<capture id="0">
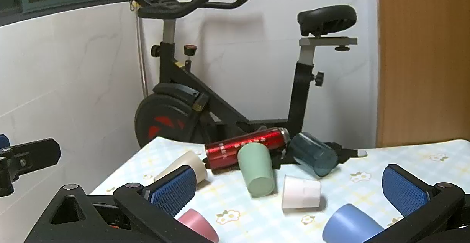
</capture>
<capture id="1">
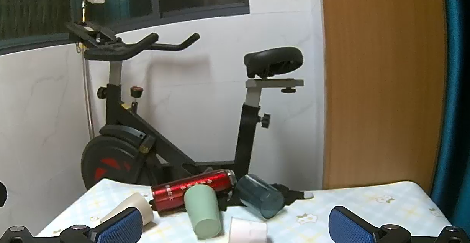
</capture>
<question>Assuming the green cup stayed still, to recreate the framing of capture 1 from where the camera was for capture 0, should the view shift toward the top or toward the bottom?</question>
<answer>Toward the top</answer>
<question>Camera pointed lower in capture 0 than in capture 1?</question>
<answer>Yes</answer>
